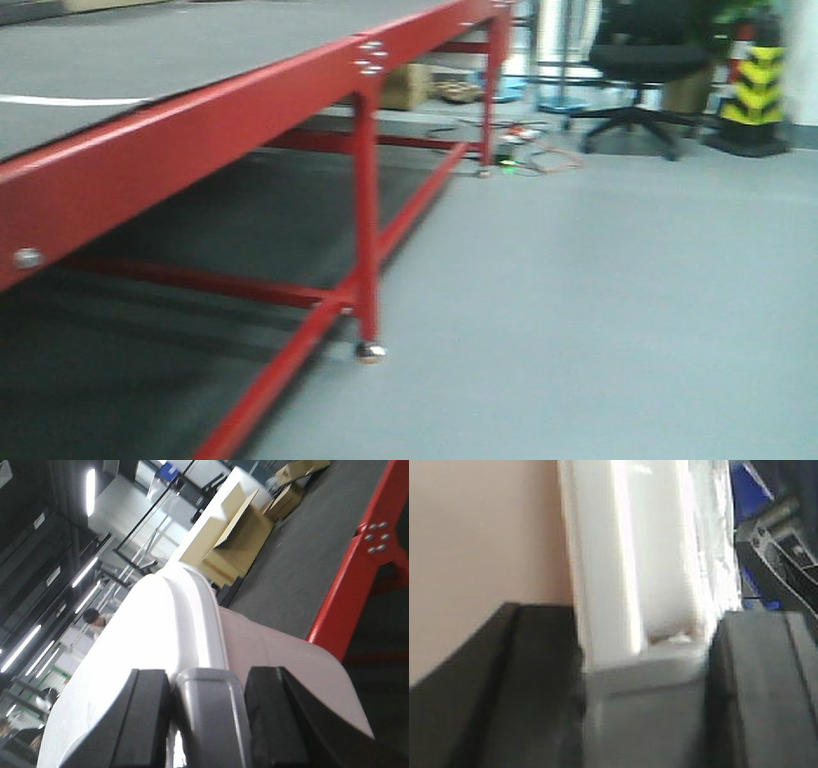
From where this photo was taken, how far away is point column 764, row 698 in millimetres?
92 mm

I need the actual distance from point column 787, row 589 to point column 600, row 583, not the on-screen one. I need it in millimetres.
393 mm

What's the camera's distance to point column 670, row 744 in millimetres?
104 mm

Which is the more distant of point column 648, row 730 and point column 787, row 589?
Point column 787, row 589

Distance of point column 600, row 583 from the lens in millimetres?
105 mm

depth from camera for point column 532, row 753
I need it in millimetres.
84 mm

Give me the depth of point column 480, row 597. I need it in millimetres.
136 mm

